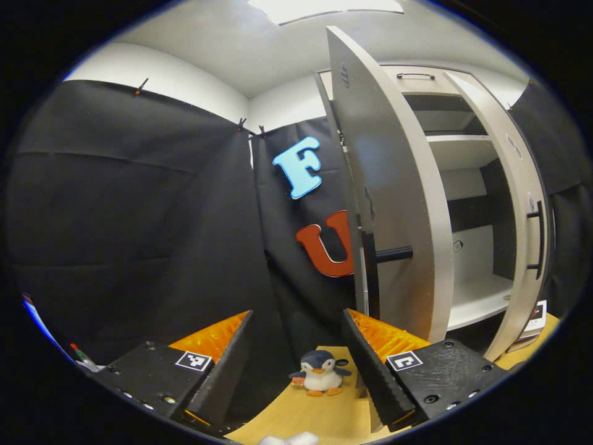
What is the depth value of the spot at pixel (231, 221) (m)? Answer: 0.928 m
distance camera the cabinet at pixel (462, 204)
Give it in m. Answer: 0.495 m
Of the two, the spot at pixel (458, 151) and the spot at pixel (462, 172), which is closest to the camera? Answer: the spot at pixel (458, 151)
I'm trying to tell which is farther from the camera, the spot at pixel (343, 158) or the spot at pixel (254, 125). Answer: the spot at pixel (254, 125)
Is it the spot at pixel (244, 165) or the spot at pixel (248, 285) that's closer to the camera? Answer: the spot at pixel (248, 285)
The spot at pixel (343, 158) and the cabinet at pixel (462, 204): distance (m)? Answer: 0.488 m
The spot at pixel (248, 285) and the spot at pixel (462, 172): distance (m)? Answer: 1.077 m
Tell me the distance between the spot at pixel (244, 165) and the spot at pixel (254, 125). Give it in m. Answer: 0.849 m
